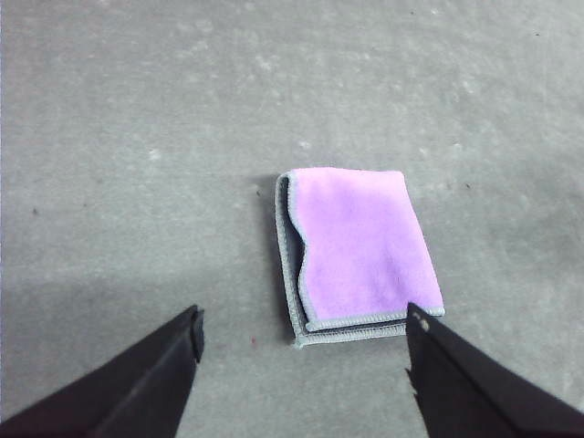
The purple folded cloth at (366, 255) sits 32.6 centimetres from the camera.
